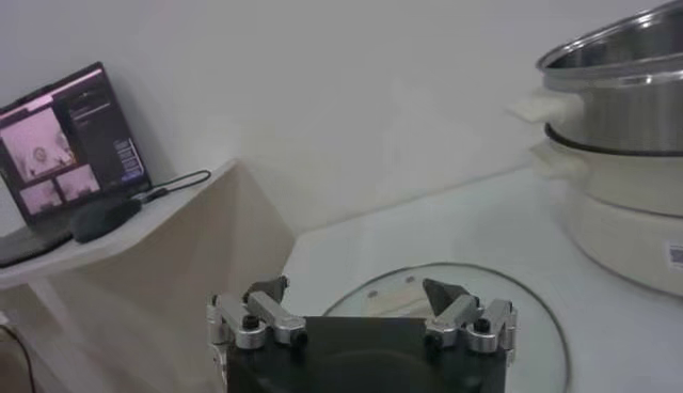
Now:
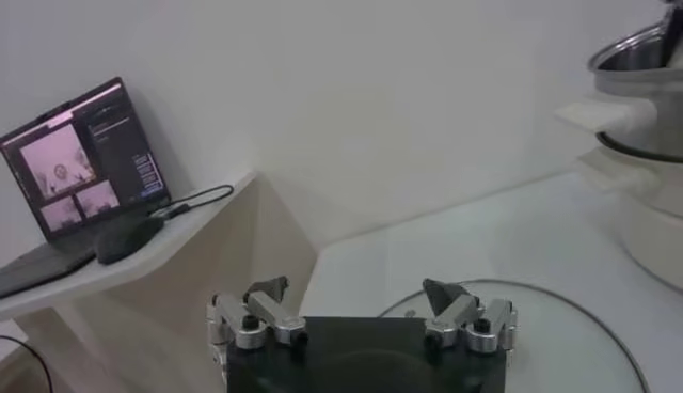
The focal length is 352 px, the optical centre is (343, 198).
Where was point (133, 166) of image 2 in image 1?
[114, 151]
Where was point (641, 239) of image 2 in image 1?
[581, 225]
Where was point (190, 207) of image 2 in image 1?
[168, 191]
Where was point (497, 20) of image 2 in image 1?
[468, 18]
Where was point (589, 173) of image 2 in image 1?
[536, 163]
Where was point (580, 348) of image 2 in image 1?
[520, 322]
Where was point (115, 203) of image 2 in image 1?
[96, 187]
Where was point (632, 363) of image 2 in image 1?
[561, 333]
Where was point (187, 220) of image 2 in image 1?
[165, 203]
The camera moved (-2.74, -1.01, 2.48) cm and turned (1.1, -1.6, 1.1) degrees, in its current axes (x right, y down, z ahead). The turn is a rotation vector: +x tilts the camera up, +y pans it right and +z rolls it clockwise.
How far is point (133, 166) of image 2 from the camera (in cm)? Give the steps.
Same point in image 1: (114, 151)
Lens distortion: small
Without the rotation = (114, 151) rotated by (-1.1, 1.6, -1.1) degrees = (127, 163)
Disparity in x = 127 - 133 = -6 px, too small to triangulate
Estimated depth ≈ 70.8 cm
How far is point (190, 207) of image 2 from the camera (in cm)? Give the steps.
Same point in image 1: (168, 191)
Lens distortion: small
Without the rotation = (168, 191) rotated by (-1.1, 1.6, -1.1) degrees = (180, 201)
Disparity in x = 180 - 190 = -10 px
Pixels from centre = 180 - 343 = -163 px
Depth = (focal length × move right - pixels from centre × move ahead) / disparity = (352 × (-2.74) - (-163) × 2.48) / (-10) = (-964.48 - (-404.24)) / (-10) = -560.24 / (-10) = 56.0 cm
